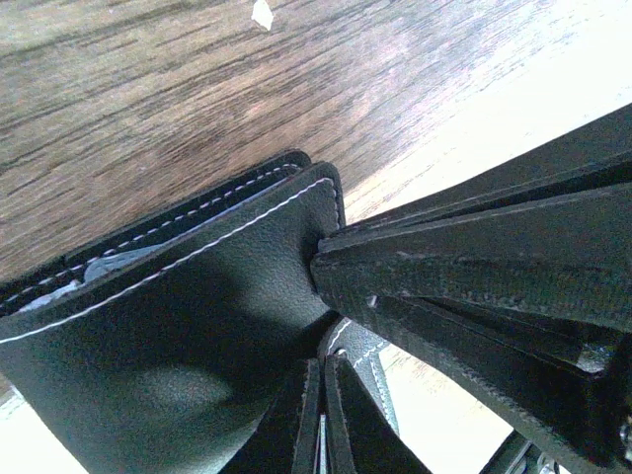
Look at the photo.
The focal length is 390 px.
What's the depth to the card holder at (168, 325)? around 73 mm
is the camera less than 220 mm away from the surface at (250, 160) yes
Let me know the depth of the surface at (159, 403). around 77 mm
